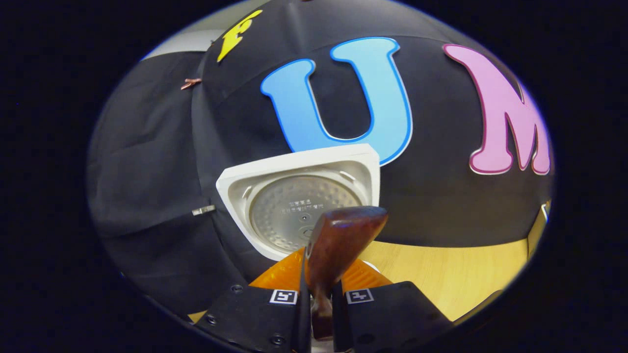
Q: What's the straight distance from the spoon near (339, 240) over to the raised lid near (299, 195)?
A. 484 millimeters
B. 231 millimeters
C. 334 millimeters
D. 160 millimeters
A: D
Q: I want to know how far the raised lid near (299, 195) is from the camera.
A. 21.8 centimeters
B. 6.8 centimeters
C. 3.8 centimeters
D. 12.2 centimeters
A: A
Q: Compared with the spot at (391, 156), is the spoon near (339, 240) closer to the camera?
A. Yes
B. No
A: A
